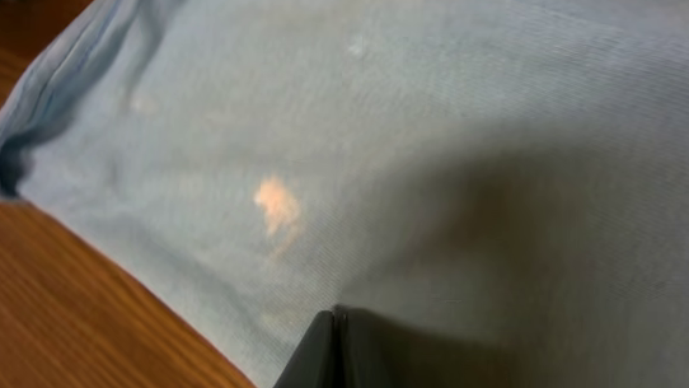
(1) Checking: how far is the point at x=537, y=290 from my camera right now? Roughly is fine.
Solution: 8 cm
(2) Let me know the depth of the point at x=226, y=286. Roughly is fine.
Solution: 12 cm
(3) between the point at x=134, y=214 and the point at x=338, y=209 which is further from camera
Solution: the point at x=134, y=214
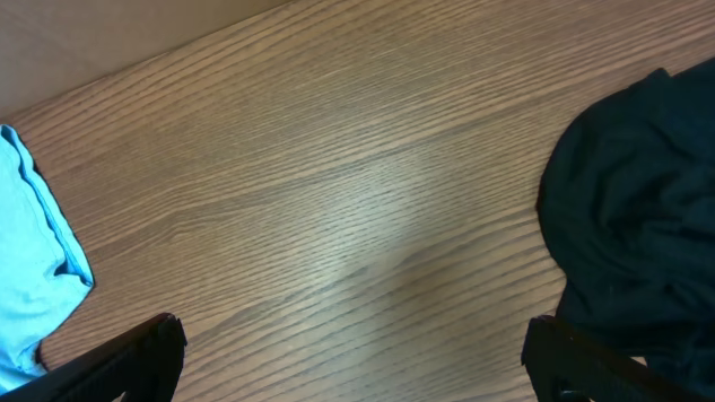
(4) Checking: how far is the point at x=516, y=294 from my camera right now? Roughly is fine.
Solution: 29 cm
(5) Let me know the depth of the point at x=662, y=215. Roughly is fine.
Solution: 25 cm
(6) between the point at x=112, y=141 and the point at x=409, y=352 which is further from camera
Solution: the point at x=112, y=141
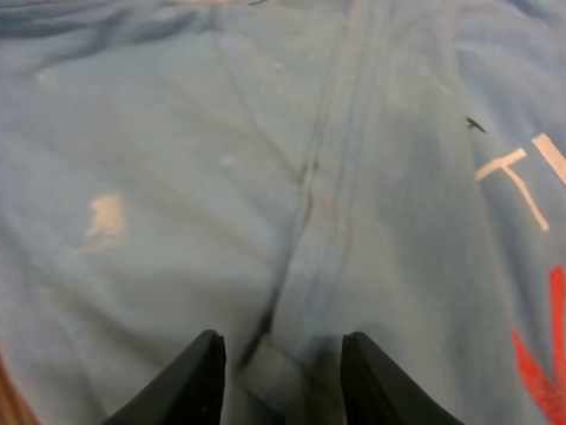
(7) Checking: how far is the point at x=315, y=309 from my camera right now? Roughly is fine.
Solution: 12 cm
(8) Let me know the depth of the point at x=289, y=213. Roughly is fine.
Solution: 13 cm
